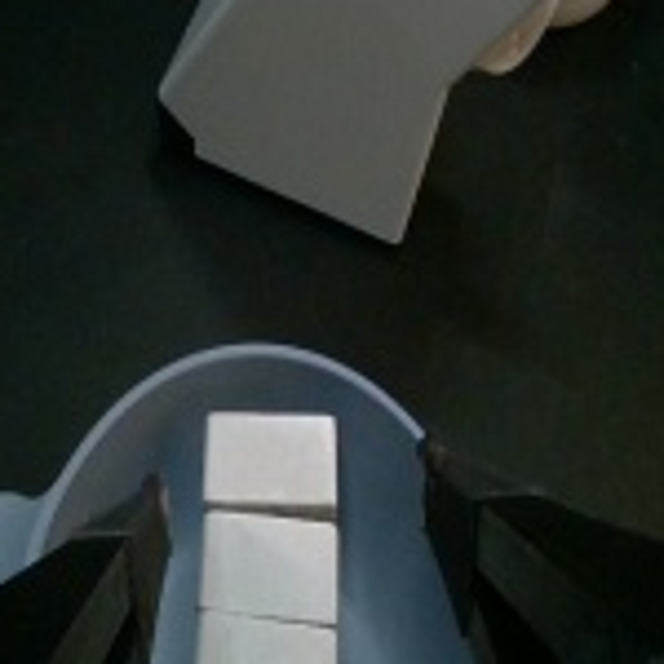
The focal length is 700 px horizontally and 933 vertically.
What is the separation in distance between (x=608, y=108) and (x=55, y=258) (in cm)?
27.0

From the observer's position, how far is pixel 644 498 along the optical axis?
0.270 metres

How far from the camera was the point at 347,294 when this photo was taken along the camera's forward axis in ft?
0.942

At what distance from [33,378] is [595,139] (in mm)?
270

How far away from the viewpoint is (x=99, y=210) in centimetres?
28.4

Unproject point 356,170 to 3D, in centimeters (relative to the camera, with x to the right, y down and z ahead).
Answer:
(0.9, -4.9, 28.5)

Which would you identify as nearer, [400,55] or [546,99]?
[400,55]

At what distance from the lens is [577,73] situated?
368mm

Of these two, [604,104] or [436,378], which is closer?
[436,378]

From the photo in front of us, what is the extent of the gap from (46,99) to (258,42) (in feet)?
0.346

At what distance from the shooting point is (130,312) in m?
0.267

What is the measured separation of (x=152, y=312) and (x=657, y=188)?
0.788 feet

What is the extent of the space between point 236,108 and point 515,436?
148mm

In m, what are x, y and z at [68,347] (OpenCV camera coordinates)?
(-0.100, 0.004, 0.256)

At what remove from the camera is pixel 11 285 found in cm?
26.3

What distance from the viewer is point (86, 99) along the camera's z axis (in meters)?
0.308

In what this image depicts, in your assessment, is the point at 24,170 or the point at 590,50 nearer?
the point at 24,170

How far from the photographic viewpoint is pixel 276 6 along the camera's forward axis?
25.8 centimetres

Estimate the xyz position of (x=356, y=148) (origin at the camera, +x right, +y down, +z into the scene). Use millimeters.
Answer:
(9, -54, 280)

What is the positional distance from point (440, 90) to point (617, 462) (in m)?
0.127

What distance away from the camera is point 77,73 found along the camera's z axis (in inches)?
12.35
